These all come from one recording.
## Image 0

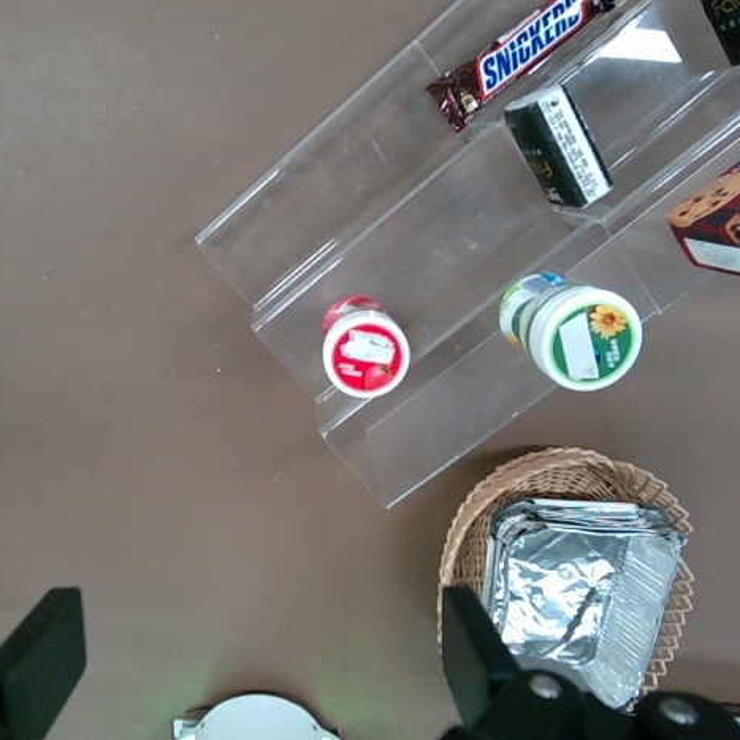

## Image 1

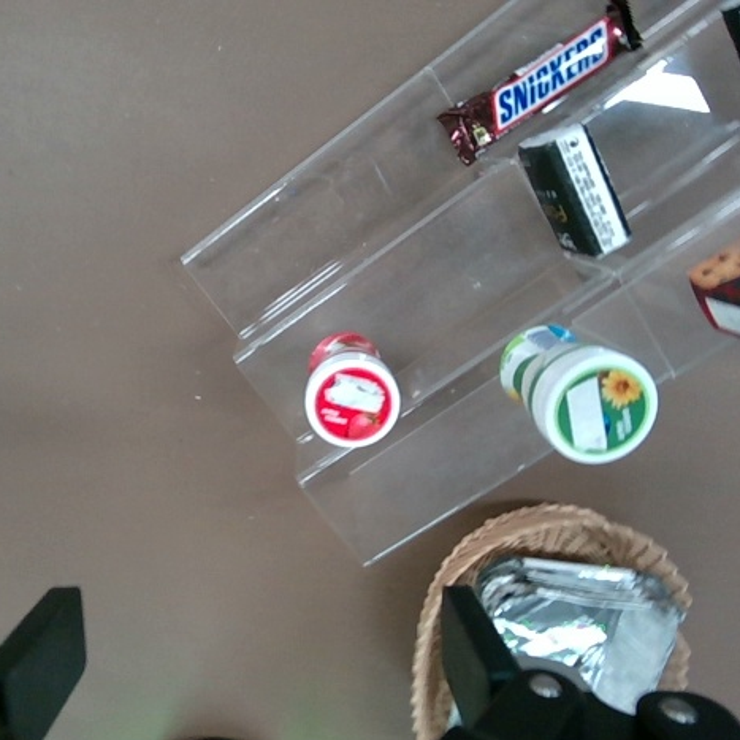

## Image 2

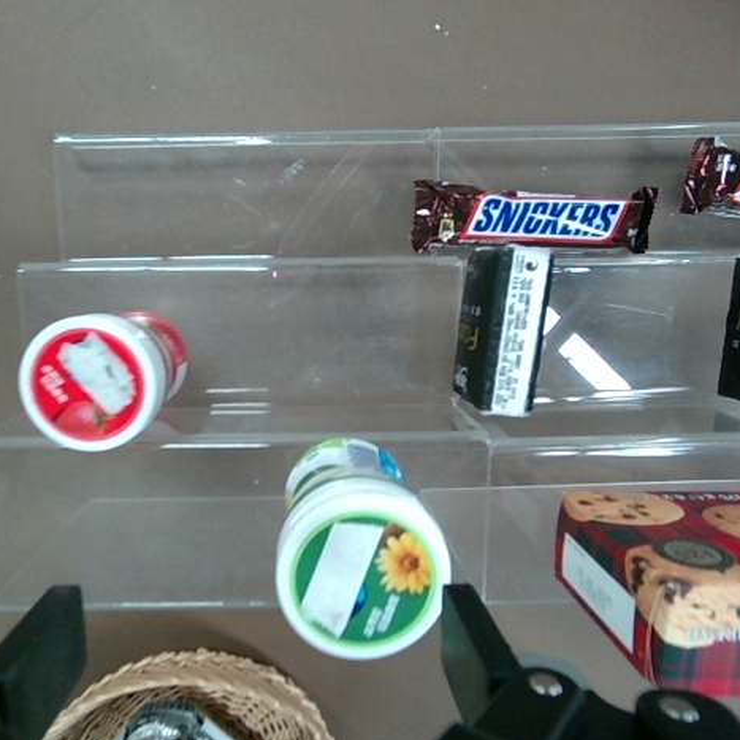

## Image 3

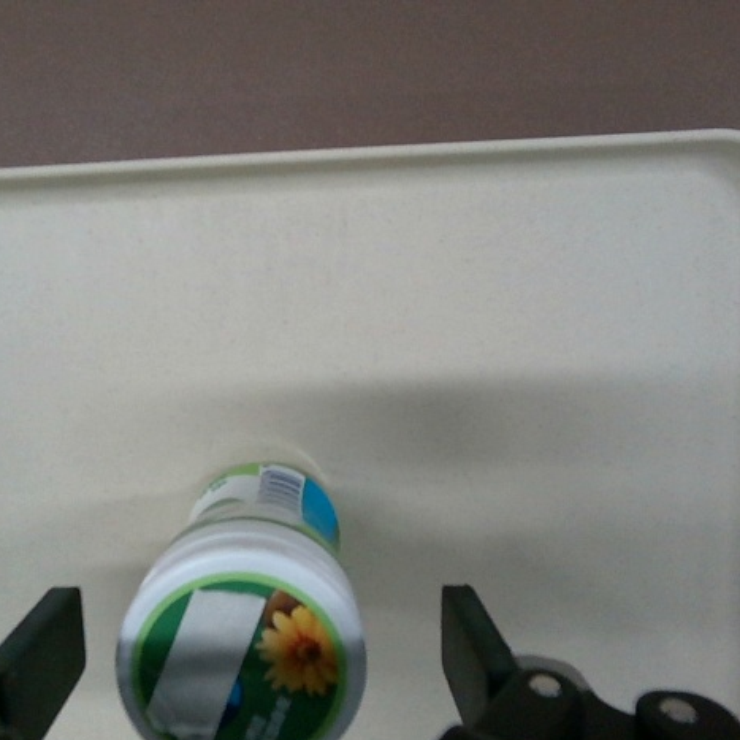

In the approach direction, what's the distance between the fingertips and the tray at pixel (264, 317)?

roughly 2.4 in

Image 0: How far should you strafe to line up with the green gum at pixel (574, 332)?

right 6.0 in

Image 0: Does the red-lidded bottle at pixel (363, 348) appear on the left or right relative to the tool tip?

right

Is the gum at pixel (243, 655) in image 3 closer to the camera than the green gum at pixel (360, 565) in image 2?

yes

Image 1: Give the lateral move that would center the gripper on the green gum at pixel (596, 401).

right 5.8 in

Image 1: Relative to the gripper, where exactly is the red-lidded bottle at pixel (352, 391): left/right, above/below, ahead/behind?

right 1.4 in, up 0.8 in, forward 8.0 in

